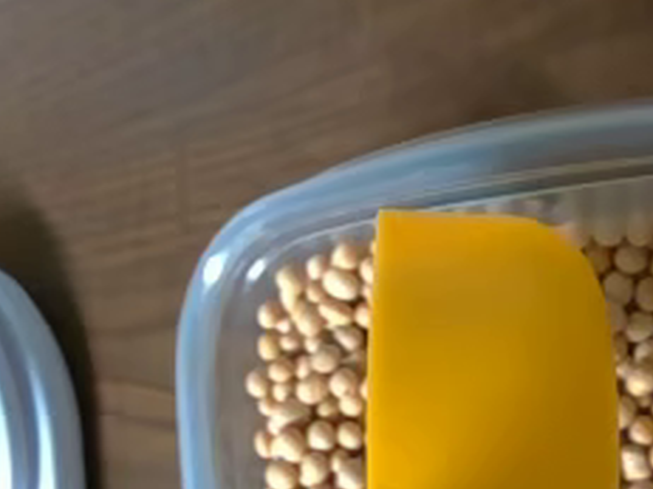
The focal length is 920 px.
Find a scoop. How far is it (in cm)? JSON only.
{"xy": [490, 351], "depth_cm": 11.7}
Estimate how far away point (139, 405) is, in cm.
34.7
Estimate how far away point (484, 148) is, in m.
0.162
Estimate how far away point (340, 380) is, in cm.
20.0
